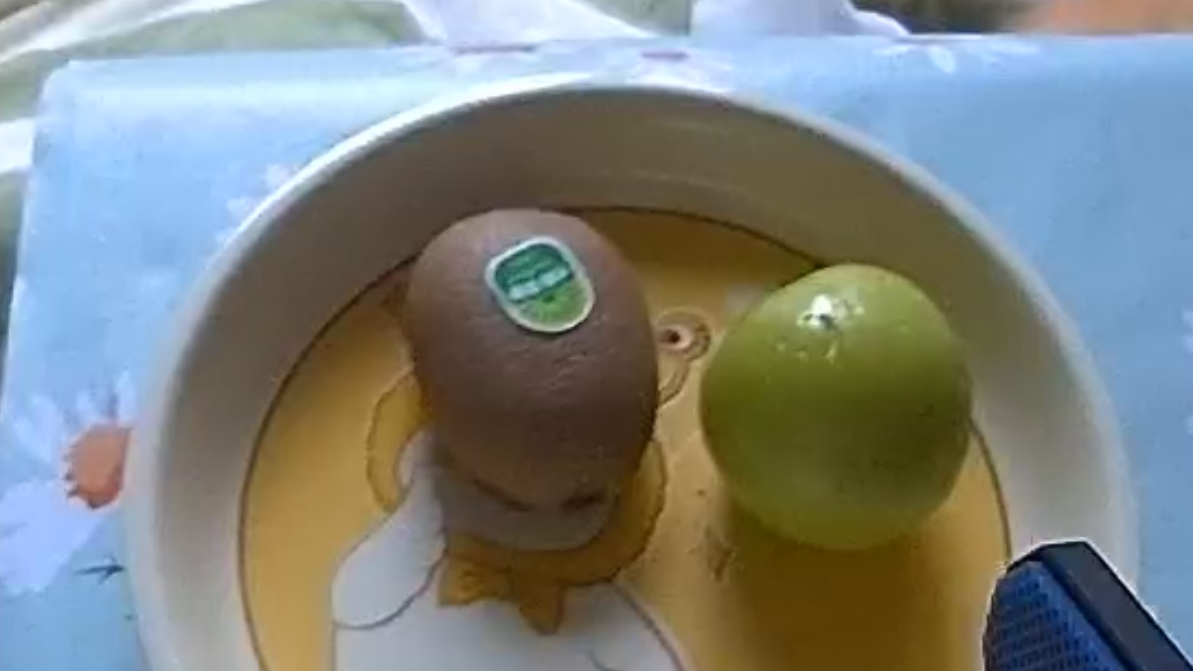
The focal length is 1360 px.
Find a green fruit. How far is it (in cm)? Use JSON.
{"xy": [843, 373], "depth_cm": 23.6}
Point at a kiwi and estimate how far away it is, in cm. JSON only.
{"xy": [525, 314], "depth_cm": 25.9}
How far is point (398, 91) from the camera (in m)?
0.357
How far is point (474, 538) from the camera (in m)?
0.269
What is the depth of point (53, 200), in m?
0.327
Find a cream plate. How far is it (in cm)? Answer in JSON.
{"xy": [562, 148], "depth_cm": 30.9}
